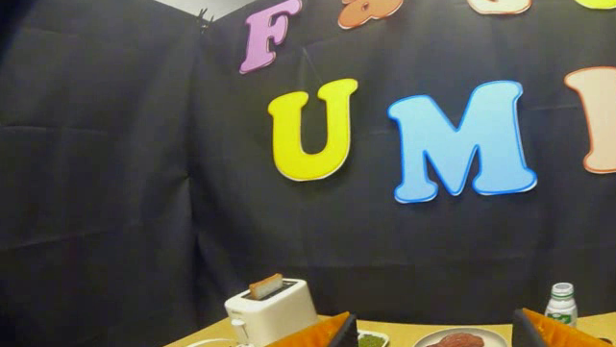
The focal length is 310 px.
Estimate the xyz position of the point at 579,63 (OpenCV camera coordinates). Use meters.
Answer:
(0.610, -0.335, 0.509)

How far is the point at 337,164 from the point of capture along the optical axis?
0.859 m

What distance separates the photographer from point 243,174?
1066 mm

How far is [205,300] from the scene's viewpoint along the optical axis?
121.7cm

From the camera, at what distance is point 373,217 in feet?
2.593

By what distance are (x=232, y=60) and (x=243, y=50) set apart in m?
0.066

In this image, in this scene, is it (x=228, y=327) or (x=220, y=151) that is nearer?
(x=228, y=327)

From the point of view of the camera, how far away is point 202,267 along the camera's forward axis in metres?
1.230

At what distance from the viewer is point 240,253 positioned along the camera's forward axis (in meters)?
1.075

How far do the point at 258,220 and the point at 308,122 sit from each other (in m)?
0.387

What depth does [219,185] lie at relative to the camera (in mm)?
1139

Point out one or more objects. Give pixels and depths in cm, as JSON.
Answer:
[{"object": "bottle", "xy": [561, 304], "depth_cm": 32.5}, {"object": "toaster", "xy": [271, 309], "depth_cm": 63.3}]

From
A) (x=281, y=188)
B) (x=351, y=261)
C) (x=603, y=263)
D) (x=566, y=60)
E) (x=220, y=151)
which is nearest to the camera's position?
(x=603, y=263)

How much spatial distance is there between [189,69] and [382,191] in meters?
1.109

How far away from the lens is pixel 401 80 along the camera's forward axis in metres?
0.774

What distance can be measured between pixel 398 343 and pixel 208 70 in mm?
1315

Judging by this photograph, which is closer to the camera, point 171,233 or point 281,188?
point 281,188

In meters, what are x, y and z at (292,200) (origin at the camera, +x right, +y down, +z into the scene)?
(-0.048, 0.089, 0.940)
